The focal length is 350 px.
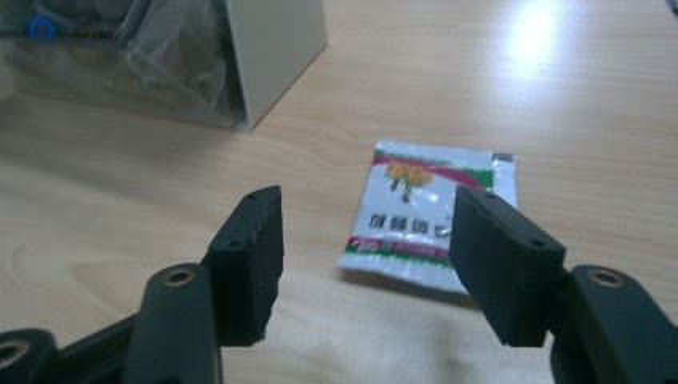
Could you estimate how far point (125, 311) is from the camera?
5.80 inches

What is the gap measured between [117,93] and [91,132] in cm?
3.5

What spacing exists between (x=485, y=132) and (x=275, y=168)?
0.121 meters

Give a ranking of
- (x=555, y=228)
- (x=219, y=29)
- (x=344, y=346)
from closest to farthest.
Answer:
(x=344, y=346) → (x=555, y=228) → (x=219, y=29)

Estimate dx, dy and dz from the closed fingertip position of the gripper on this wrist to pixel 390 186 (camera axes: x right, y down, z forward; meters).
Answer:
(0.017, -0.011, 0.056)

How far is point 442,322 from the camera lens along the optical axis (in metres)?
0.129

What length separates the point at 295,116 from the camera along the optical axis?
230 millimetres

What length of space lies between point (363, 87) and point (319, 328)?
0.171 metres

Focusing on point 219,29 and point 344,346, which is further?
point 219,29

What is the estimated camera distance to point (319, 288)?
0.144 meters

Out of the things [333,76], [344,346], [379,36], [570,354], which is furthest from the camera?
[379,36]

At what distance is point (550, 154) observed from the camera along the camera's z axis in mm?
179

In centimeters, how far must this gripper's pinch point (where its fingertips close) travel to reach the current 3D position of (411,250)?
4.2

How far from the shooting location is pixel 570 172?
0.557ft

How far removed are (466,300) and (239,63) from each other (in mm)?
173

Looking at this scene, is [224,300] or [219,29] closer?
[224,300]

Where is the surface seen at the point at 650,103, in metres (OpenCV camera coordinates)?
(0.177, -0.051, 0.196)

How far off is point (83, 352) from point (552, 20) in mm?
352

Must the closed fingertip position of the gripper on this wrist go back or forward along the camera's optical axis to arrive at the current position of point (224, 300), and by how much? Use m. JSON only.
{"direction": "back", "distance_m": 0.046}

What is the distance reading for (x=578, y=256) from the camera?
5.51 inches

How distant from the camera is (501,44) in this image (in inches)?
10.34

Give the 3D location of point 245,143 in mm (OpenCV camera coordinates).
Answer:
(-58, -31, 217)

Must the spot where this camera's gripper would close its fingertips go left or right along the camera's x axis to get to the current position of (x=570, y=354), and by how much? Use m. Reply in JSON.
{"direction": "right", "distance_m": 0.032}

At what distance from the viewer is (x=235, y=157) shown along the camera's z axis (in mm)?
209

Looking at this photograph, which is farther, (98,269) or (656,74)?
(656,74)

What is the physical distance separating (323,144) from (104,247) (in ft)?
0.417

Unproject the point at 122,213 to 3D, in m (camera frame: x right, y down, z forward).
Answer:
(-0.117, 0.011, 0.188)
